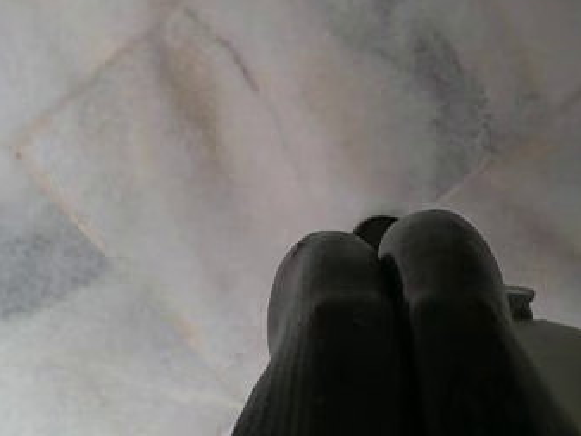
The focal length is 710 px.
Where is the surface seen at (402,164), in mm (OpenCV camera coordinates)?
(101, -48, 629)

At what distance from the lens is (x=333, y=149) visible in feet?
2.078

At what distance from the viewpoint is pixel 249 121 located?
63.8 cm

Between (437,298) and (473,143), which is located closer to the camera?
(437,298)

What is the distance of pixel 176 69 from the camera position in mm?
641

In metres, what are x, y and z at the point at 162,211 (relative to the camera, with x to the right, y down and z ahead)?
(-0.115, -0.006, 0.646)

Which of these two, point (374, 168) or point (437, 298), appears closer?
point (437, 298)

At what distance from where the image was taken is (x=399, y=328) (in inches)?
2.83

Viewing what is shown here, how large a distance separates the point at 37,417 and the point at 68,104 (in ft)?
0.954

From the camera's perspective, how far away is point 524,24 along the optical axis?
24.34 inches

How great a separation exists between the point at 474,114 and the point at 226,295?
0.910ft

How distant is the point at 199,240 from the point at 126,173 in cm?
8.9

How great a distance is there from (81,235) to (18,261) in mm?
64

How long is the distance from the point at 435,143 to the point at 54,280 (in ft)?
1.209

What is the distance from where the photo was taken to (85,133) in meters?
0.649

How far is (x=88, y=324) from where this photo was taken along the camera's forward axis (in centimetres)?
65.5

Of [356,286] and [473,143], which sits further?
[473,143]

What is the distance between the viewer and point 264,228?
64.0 centimetres

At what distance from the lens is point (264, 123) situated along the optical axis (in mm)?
637

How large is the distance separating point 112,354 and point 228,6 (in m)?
0.333

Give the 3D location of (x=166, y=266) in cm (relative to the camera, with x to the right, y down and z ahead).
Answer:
(-11.2, 4.4, 64.8)
